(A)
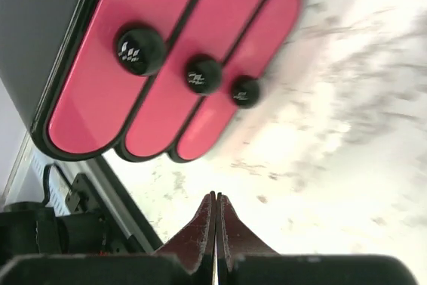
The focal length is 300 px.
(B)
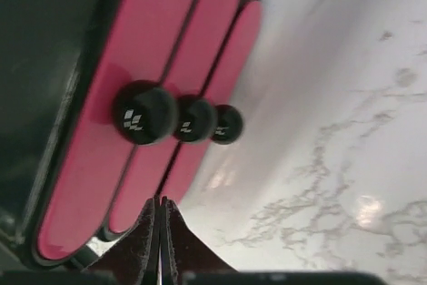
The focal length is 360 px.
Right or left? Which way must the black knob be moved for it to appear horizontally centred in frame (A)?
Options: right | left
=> right
